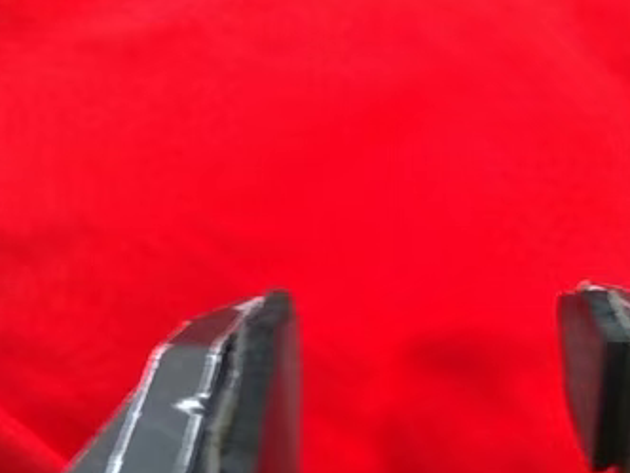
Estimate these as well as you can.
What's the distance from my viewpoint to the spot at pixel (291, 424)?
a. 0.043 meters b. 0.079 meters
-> b.
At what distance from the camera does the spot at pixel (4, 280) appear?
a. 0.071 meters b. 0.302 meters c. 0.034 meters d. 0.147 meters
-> d.
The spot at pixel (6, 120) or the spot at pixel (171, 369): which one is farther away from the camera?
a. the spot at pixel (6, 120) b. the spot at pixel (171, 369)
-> a.
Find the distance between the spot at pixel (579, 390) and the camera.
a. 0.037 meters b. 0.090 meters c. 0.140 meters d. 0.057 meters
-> b.
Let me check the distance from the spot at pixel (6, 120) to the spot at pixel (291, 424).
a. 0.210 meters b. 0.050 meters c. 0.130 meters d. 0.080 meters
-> c.
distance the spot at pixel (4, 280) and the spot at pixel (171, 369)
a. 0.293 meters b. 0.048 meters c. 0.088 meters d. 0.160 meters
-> c.
